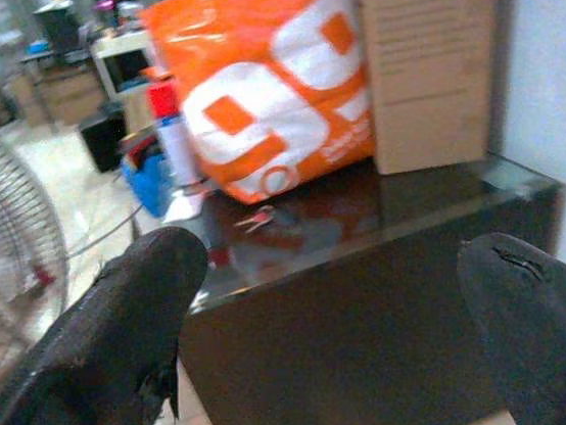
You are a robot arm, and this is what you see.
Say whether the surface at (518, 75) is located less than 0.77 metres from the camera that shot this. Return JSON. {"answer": true}
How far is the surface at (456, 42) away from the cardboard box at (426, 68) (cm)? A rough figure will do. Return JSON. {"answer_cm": 5}
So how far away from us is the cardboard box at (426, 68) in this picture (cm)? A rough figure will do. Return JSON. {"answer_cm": 55}
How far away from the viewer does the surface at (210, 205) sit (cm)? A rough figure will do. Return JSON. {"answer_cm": 67}
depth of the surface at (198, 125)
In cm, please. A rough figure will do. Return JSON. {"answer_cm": 60}
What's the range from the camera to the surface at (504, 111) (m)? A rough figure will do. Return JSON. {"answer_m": 0.63}
